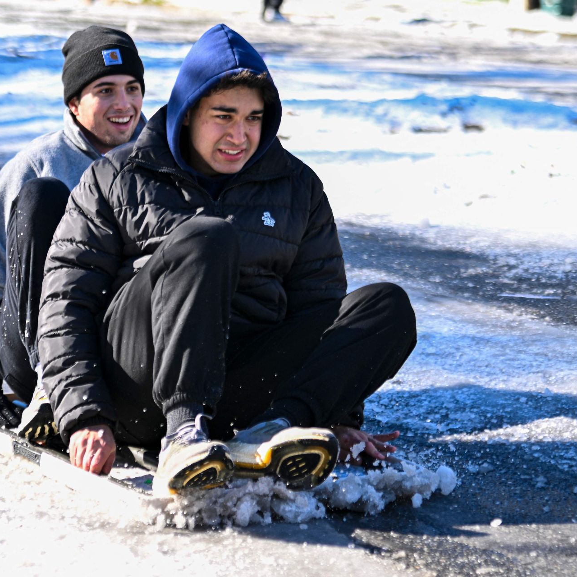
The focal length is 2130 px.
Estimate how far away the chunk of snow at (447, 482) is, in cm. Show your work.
Edge pixels: (442, 464), (448, 494)
Real span ≈ 8.4 cm
Span in pixels = √((448 − 442)² + (494 − 464)²) = 31 px
Distance = focal length × real span / span in pixels = 2130 × 8.4 / 31 = 577.2 cm
